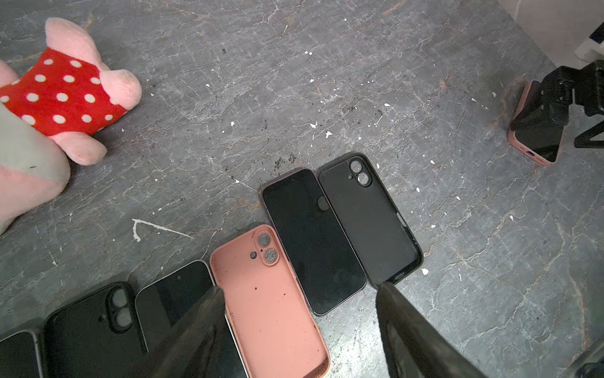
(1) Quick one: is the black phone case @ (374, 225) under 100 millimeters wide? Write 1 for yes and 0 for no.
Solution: 1
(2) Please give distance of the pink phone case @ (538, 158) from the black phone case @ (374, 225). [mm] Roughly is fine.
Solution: Best guess: 292 millimeters.
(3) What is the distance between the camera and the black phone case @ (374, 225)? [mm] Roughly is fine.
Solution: I'd estimate 265 millimeters.
